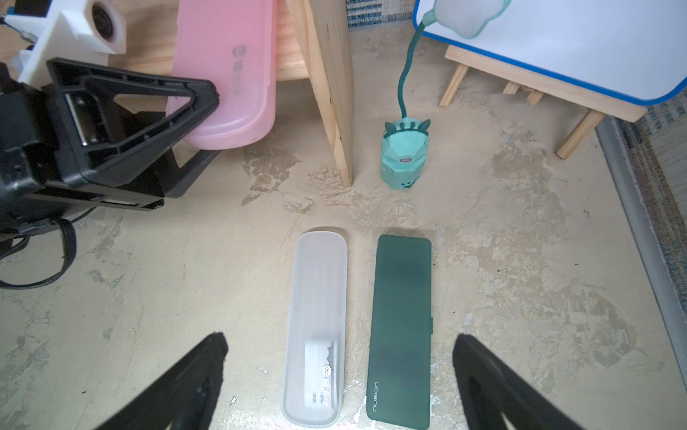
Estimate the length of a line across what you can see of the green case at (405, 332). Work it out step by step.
True size ≈ 7.2 cm
Edges: (371, 331), (431, 333)
Size in pixels = √((431 - 371)² + (333 - 331)²) = 60 px
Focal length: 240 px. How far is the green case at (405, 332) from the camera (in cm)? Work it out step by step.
Depth = focal length · true size / size in pixels = 240 · 7.2 / 60 = 28.8 cm
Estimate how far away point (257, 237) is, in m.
0.38
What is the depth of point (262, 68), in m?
0.17
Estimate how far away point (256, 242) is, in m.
0.38
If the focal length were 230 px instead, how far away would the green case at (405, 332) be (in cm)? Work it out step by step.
Depth = focal length · true size / size in pixels = 230 · 7.2 / 60 = 27.6 cm
